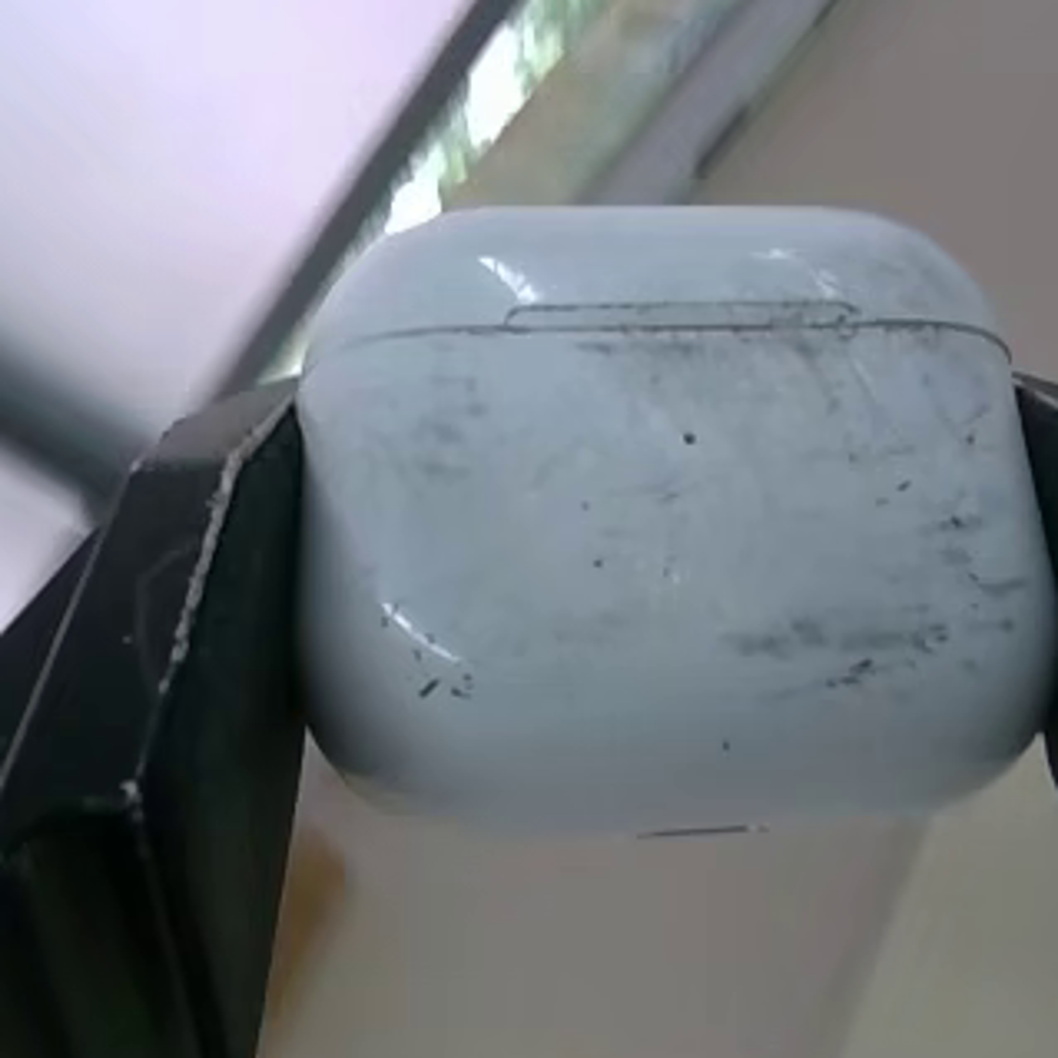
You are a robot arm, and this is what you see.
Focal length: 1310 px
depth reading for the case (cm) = 8.2
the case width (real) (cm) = 4.8
